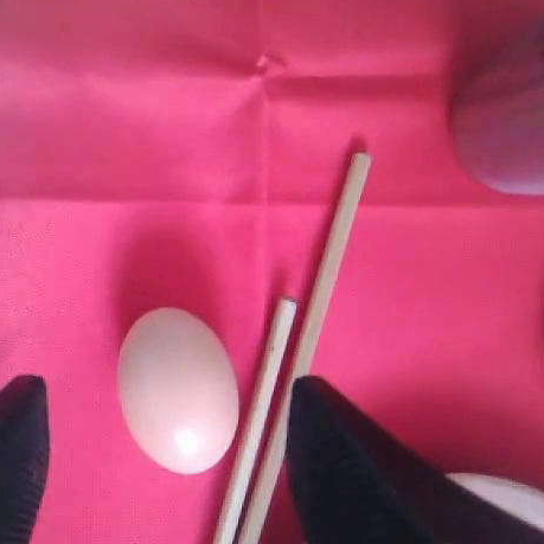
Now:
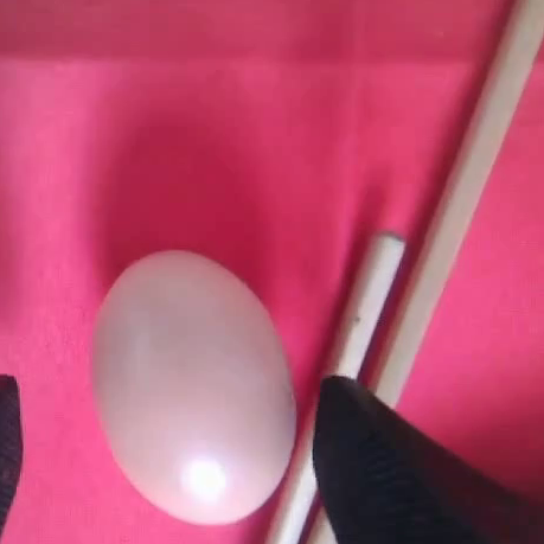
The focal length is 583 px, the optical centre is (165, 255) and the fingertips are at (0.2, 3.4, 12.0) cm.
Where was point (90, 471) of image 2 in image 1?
[114, 442]
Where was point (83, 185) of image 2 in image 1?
[111, 270]
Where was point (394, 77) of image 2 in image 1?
[285, 212]
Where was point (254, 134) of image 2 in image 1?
[209, 242]
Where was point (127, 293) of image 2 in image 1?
[140, 332]
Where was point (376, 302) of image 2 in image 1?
[283, 339]
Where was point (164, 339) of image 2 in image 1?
[163, 360]
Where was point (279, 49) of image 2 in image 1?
[222, 196]
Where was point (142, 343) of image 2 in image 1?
[150, 362]
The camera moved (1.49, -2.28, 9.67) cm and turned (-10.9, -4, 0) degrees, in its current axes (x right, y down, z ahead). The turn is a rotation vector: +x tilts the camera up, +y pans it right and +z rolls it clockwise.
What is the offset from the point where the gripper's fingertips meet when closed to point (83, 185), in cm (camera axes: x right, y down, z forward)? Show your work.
Same point in image 1: (111, 270)
Lens distortion: small
With the camera's turn undone = (111, 270) rotated by (10.9, 4, 0) degrees = (152, 158)
Disparity in x = 152 - 83 = 69 px
Pixels from centre = 152 - 165 = -13 px
Depth = (focal length · move right - pixels from centre · move ahead) / disparity = (583 · 1.49 - (-13) · 9.67) / 69 = (868.67 - (-125.71)) / 69 = 994.38 / 69 = 14.4 cm
Right of the camera = (x - centre x) · depth / focal length = (83 - 165) · 14.4 / 583 = -2.0 cm
Down from the camera = (y - centre y) · depth / focal length = (185 - 255) · 14.4 / 583 = -1.7 cm
From the fingertips = (right, down, depth) - fingertips = (-2.0, -1.7, 14.4) - (0.2, 3.4, 12.0) = (-2.2, -5.1, 2.4) cm
Between the fingers? no
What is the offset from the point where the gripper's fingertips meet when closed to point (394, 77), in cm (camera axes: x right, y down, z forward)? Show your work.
Same point in image 1: (285, 212)
Lens distortion: small
With the camera's turn undone = (285, 212) rotated by (10.9, 4, 0) degrees = (333, 96)
Disparity in x = 333 - 394 = -61 px
Pixels from centre = 333 - 165 = 168 px
Depth = (focal length · move right - pixels from centre · move ahead) / disparity = (583 · 1.49 - 168 · 9.67) / (-61) = (868.67 - 1624.56) / (-61) = -755.89 / (-61) = 12.4 cm
Right of the camera = (x - centre x) · depth / focal length = (394 - 165) · 12.4 / 583 = 4.9 cm
Down from the camera = (y - centre y) · depth / focal length = (77 - 255) · 12.4 / 583 = -3.8 cm
From the fingertips = (right, down, depth) - fingertips = (4.9, -3.8, 12.4) - (0.2, 3.4, 12.0) = (4.7, -7.2, 0.4) cm
Between the fingers? no
